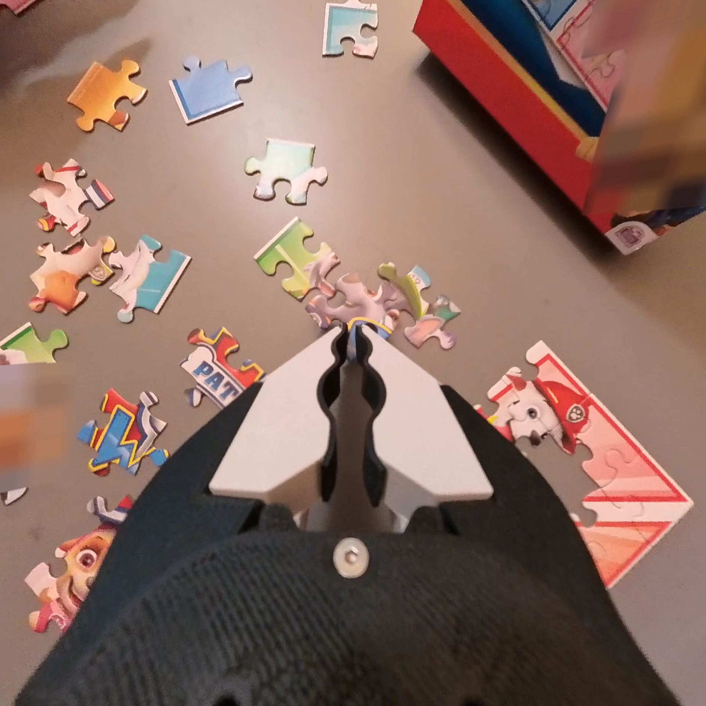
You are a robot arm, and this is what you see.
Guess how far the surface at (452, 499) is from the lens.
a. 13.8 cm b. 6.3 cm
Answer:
b. 6.3 cm
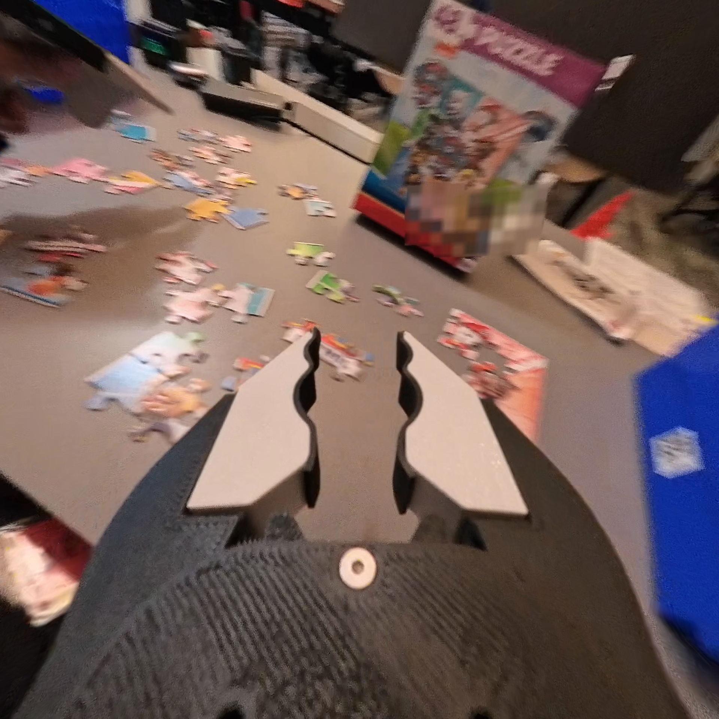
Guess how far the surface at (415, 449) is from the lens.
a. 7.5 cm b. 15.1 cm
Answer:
a. 7.5 cm
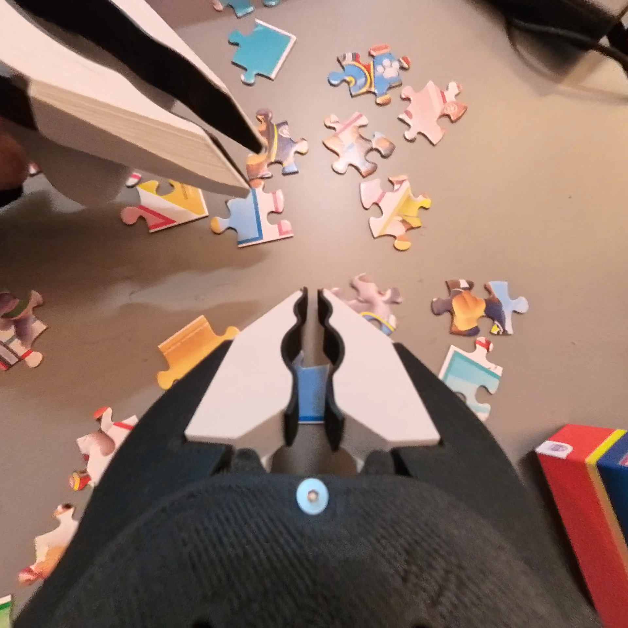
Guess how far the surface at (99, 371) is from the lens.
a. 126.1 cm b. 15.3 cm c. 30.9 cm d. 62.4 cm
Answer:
b. 15.3 cm
